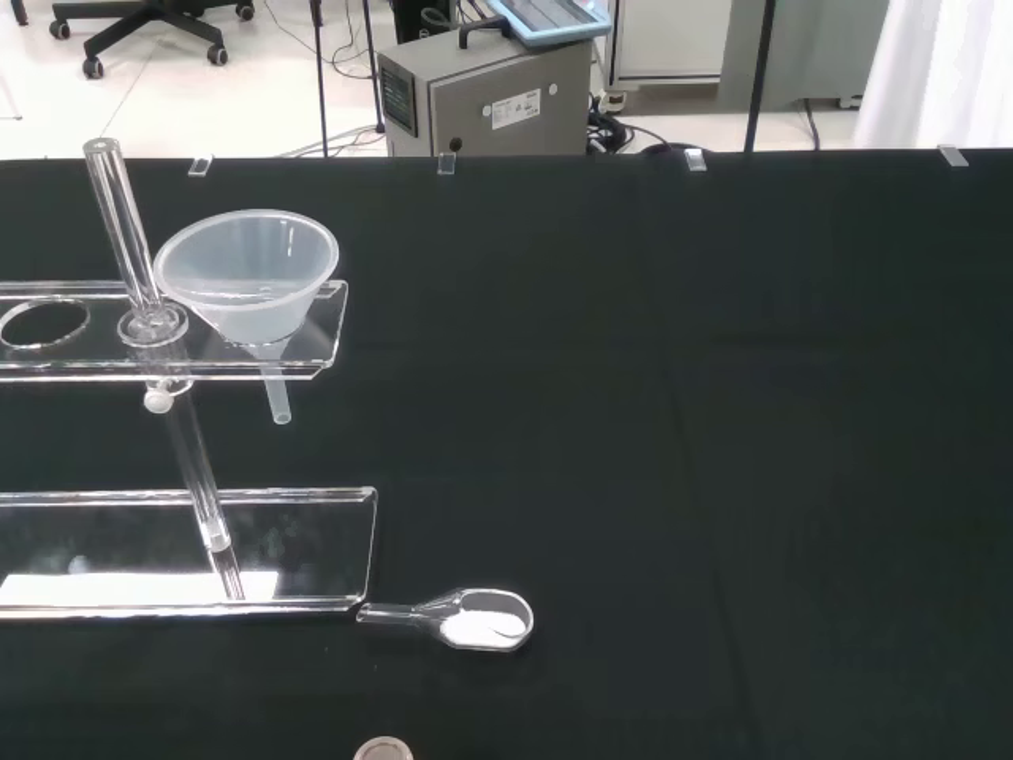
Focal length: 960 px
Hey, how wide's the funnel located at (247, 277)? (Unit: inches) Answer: 3 inches
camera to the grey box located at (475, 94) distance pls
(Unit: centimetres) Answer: 177 centimetres
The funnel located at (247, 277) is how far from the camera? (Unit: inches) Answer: 20 inches
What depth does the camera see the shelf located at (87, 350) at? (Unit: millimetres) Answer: 499 millimetres
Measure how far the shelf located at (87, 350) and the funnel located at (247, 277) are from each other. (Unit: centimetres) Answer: 9 centimetres
